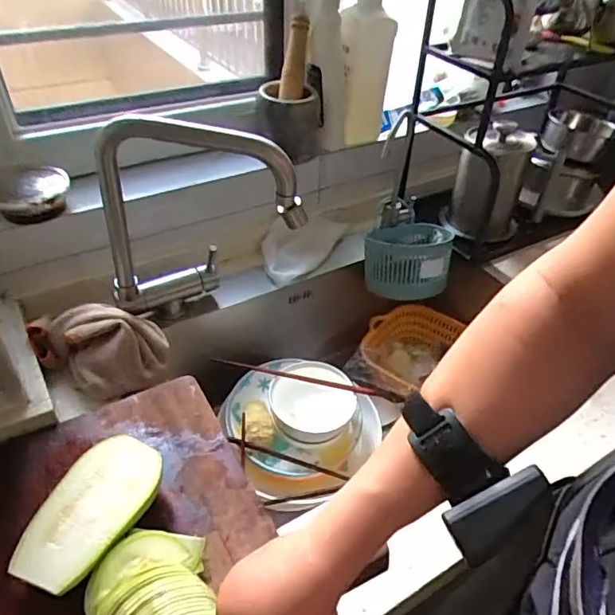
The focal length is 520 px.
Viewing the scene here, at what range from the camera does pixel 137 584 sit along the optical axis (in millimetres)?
430

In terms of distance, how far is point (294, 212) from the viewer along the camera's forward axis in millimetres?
592

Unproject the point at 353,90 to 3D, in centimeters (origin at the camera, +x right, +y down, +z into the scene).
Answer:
(8.0, -37.9, 90.9)

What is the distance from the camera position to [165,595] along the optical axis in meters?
0.43

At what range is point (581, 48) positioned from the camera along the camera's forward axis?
3.010 ft

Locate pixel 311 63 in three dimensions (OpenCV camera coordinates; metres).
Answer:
(0.007, -0.381, 0.814)

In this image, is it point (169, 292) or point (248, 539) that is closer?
point (248, 539)

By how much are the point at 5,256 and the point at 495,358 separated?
63.9 centimetres

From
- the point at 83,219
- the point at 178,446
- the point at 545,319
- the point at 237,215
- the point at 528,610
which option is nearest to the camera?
the point at 545,319

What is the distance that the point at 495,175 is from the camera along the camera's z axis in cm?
85.4

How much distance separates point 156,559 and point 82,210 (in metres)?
0.49

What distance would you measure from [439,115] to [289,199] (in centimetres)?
50.0

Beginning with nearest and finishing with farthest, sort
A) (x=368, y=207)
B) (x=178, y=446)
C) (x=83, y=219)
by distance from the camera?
1. (x=178, y=446)
2. (x=83, y=219)
3. (x=368, y=207)

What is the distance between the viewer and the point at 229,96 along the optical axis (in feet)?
2.74

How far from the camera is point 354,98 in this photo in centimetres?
92.7

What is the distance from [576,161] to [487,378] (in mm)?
808

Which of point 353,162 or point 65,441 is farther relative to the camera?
point 353,162

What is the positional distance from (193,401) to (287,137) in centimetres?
46.9

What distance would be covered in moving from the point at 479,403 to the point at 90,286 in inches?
24.19

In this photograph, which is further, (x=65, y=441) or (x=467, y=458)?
(x=65, y=441)

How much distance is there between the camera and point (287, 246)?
35.23 inches

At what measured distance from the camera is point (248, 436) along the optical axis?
2.422 feet

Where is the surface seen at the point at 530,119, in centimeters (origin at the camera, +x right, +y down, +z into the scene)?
(47.9, -40.4, 111.8)
